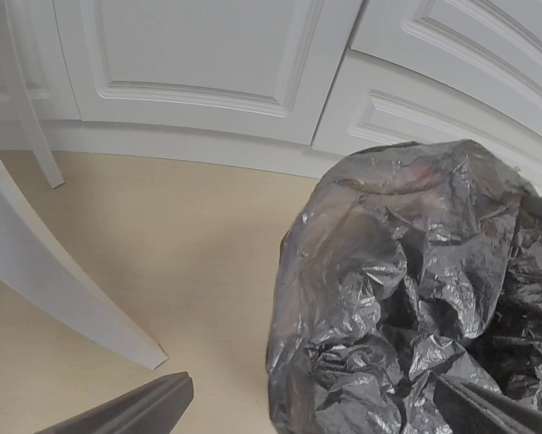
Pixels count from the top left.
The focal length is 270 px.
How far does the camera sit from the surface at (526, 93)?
Approx. 0.304 metres.
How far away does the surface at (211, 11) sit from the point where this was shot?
Approx. 0.294 metres.
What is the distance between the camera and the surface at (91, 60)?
Approx. 0.335 metres.
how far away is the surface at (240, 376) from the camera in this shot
Approx. 0.309 metres.
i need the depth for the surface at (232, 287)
Approx. 0.381 metres.
